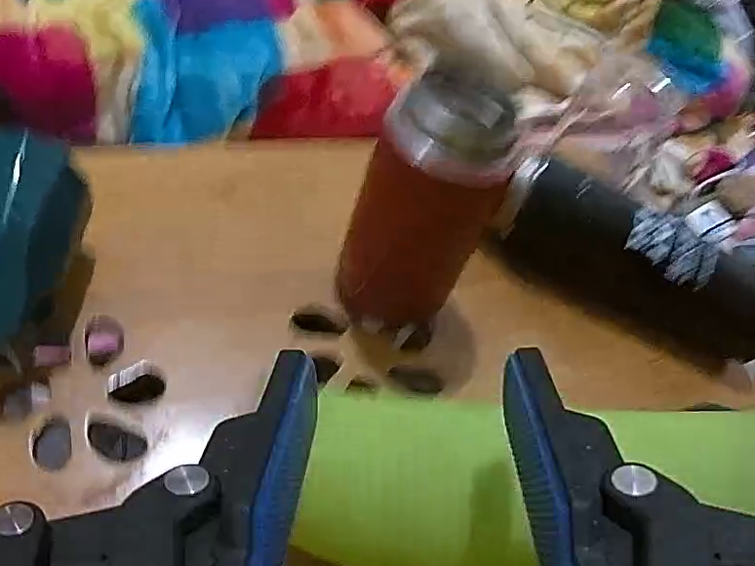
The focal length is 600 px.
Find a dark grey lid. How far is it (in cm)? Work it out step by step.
Pixel: (453, 106)
Endpoints: (410, 89), (515, 141)
Apparent span = sqrt((515 - 410)**2 + (141 - 89)**2) = 117 px
True span ~ 4.7 cm
Distance = focal length * true span / apparent span = 600 * 4.7 / 117 = 24.1 cm
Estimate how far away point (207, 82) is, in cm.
50.2
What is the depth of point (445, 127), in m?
0.228
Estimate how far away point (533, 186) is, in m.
0.337
